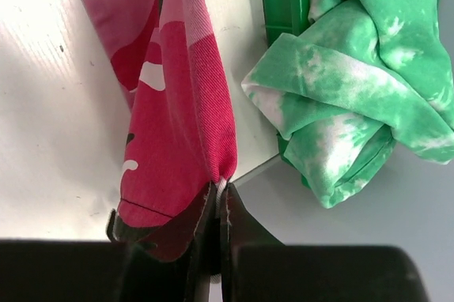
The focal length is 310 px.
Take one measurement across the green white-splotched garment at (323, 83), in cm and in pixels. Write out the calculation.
Real size ≈ 19.3 cm
Edge pixels: (247, 95), (450, 64)
Size in pixels = √((450 − 247)² + (95 − 64)²) = 205 px
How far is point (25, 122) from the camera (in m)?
0.218
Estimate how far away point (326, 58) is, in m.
0.223
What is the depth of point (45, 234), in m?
0.256
